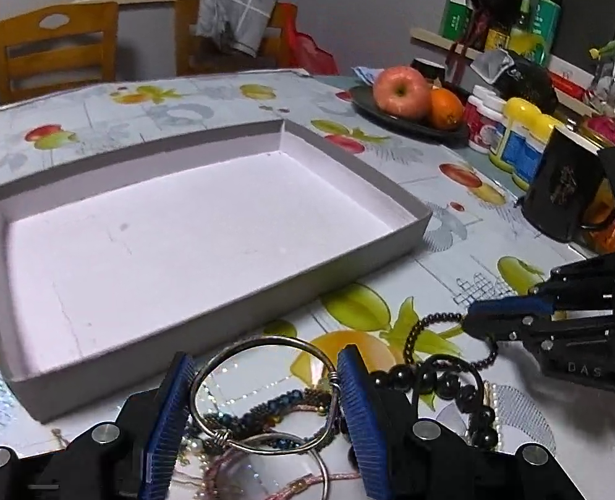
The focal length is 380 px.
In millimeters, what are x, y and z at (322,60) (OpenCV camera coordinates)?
(65, -648, 1194)

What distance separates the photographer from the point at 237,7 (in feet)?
3.517

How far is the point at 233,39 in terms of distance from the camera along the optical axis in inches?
43.88

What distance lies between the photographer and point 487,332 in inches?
8.82

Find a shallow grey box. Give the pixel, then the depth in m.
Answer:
(392,194), 0.311 m

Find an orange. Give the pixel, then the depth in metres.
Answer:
(447, 109), 0.534 metres

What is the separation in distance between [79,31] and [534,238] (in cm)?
124.4

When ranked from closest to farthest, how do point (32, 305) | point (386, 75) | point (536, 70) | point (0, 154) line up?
point (32, 305) → point (0, 154) → point (386, 75) → point (536, 70)

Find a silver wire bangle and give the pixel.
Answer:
(268,341)

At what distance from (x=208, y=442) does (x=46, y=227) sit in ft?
0.684

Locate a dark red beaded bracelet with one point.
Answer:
[435,318]

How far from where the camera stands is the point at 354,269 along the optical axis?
24.5 centimetres

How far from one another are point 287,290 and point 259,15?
1225 millimetres

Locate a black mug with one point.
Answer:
(559, 191)

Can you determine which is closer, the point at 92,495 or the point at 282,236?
the point at 92,495

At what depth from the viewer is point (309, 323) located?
0.226 metres

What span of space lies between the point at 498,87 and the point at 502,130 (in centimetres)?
13.0

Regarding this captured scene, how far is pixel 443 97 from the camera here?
0.537m

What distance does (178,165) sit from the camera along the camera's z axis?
32.9cm

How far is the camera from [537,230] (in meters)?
0.391

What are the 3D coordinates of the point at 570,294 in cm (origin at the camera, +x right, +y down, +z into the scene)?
(17.5, 2.7, 20.8)

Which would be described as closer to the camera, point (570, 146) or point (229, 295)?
point (229, 295)
